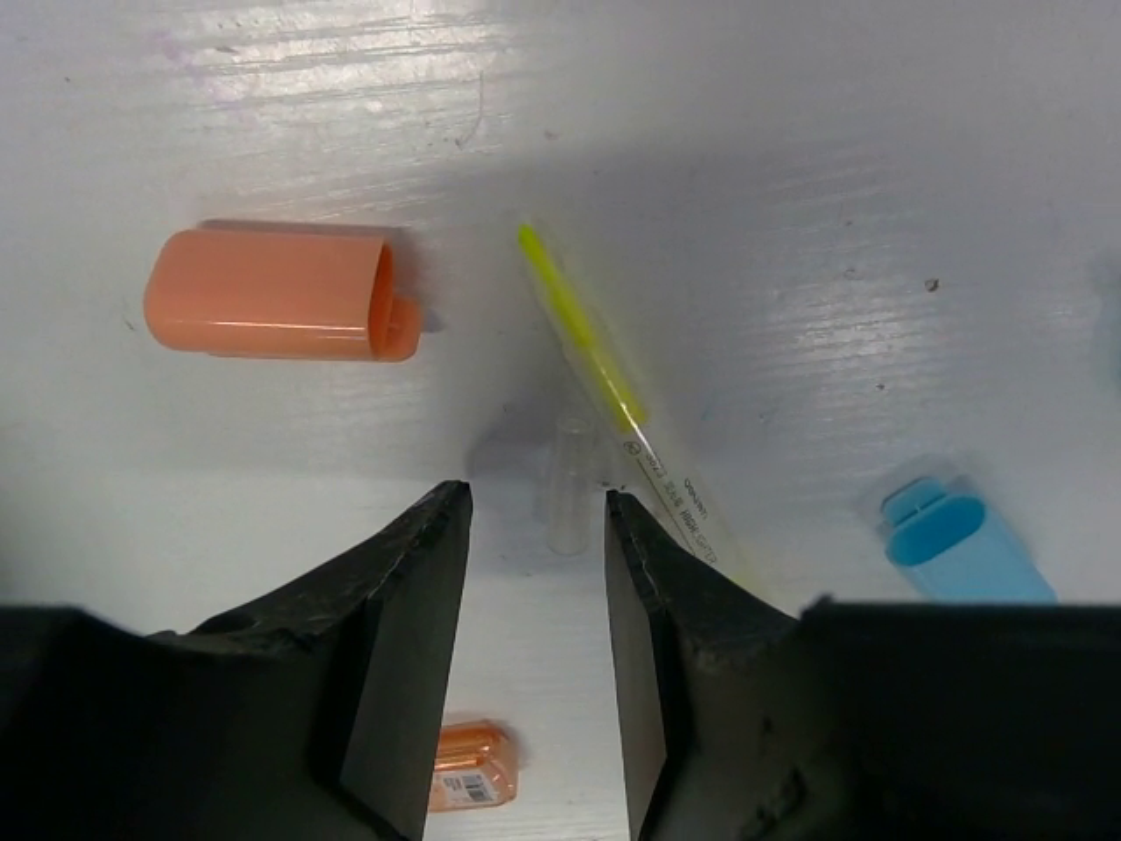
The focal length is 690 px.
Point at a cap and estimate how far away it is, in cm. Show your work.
Location: (232, 293)
Opposite edges: (148, 289), (411, 300)
Size in the image = sqrt((411 - 148)^2 + (300 - 289)^2) = 263 px
True size ≈ 4.5 cm
Distance = focal length * true size / size in the image = 690 * 4.5 / 263 = 11.8 cm
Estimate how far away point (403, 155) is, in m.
0.121
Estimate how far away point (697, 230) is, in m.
0.127
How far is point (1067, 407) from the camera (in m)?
0.145
